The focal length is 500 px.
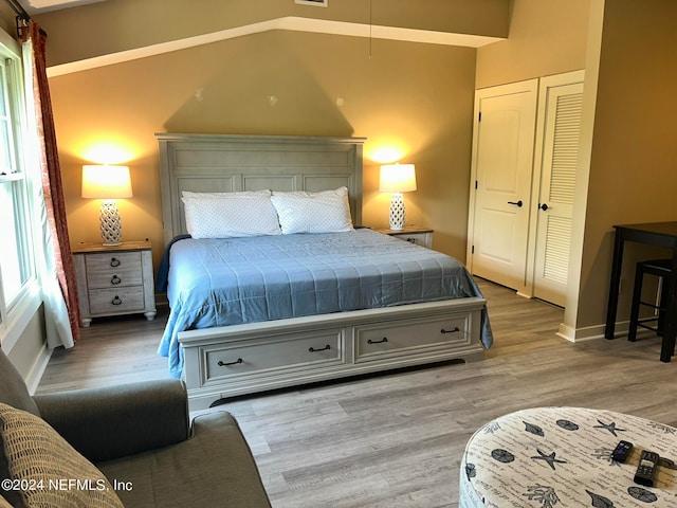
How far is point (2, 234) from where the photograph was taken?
316 cm

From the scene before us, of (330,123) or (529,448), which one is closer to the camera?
(529,448)

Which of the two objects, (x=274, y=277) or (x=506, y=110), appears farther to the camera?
(x=506, y=110)

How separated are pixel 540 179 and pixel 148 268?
140 inches

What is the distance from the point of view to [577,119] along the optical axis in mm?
4211

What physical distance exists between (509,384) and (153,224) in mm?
3222

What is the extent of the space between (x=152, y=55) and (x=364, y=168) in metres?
2.19

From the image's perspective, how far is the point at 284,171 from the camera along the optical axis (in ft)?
15.4

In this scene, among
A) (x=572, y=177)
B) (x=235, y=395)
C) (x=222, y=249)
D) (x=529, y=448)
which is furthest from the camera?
(x=572, y=177)

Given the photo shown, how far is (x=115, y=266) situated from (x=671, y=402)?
3.89 m

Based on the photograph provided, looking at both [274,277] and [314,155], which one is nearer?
[274,277]

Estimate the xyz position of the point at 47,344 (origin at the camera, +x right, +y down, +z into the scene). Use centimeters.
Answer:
(-202, 63, 347)

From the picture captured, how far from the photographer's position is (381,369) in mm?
3143

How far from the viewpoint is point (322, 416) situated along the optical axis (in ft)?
8.84

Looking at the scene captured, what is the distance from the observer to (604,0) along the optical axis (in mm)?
3395

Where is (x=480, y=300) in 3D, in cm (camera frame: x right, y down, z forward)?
(94, 30, 331)

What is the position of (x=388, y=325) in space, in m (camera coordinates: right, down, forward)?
(0.31, 0.45, 3.13)

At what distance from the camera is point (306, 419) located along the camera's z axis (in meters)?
2.66

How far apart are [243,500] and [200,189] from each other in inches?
137

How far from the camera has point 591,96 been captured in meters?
3.54

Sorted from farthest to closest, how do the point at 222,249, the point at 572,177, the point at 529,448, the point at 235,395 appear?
the point at 572,177 > the point at 222,249 > the point at 235,395 > the point at 529,448

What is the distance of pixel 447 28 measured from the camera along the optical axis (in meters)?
4.64

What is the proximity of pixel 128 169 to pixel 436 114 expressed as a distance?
122 inches
